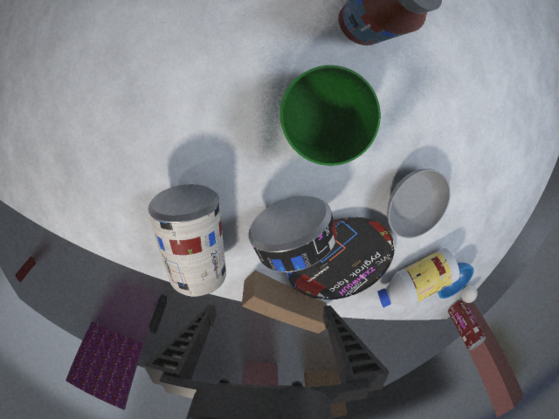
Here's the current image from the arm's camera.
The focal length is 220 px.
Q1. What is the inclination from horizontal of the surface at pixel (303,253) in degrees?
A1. 10

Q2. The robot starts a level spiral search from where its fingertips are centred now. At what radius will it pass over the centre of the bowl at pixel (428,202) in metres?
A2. 0.19

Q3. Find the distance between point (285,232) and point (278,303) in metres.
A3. 0.14

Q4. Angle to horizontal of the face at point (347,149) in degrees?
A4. 89

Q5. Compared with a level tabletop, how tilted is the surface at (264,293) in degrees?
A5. 90

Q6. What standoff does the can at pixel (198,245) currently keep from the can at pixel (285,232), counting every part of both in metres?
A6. 0.03

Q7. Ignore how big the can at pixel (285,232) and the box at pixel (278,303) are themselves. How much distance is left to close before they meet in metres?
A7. 0.07

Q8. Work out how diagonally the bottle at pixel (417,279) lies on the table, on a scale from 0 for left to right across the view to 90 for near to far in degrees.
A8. 26

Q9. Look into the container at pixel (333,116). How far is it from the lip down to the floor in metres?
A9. 0.05

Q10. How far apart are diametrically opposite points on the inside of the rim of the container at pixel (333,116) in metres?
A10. 0.08

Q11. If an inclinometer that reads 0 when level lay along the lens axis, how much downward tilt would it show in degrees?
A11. 60

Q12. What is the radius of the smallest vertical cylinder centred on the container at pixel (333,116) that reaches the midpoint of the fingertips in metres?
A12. 0.15

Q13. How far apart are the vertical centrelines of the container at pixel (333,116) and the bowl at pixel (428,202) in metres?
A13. 0.16

